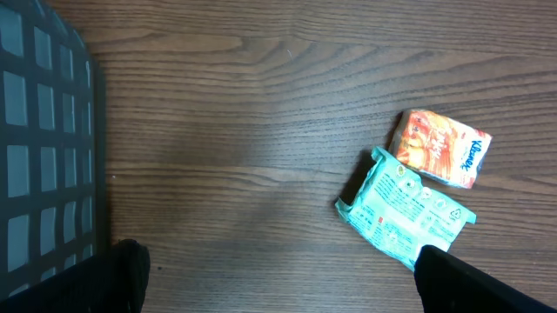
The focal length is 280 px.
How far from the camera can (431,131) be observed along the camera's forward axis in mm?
249

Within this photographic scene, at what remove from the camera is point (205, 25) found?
0.867 feet

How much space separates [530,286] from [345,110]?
256 millimetres

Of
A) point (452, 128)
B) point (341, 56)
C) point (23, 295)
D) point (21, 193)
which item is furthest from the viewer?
point (341, 56)

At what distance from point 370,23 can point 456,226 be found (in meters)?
0.207

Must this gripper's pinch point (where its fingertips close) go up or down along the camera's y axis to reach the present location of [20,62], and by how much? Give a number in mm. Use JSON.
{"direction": "up", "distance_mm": 83}

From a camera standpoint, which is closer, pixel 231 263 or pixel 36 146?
pixel 36 146

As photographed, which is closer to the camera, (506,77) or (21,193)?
(21,193)

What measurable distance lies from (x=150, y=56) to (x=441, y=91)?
0.921 ft

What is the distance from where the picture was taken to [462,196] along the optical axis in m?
0.276

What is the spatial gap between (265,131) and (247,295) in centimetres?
15.6

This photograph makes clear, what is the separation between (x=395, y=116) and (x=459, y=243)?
0.465ft

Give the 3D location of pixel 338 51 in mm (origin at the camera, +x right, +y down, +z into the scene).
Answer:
(57, -102, 270)

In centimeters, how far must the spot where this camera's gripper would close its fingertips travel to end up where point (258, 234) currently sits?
17.7

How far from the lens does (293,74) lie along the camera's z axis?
0.268 meters

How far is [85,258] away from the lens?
204 millimetres

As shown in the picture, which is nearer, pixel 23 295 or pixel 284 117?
pixel 23 295

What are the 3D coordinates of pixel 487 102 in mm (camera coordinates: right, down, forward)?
(207, -55, 277)

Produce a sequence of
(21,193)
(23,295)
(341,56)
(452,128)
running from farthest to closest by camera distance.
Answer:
(341,56) → (452,128) → (21,193) → (23,295)

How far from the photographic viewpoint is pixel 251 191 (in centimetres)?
26.7

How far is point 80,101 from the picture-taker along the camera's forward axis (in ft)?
0.657

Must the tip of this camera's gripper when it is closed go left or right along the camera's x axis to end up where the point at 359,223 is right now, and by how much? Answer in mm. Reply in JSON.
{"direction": "right", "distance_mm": 69}

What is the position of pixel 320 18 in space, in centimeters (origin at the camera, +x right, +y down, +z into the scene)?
(3.9, -13.4, 26.9)

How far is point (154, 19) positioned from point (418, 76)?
10.13 inches

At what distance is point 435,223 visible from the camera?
0.254 metres

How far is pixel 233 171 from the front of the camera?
26.6 cm

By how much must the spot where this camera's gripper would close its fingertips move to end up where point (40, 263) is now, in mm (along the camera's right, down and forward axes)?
(-132, 25, 61)
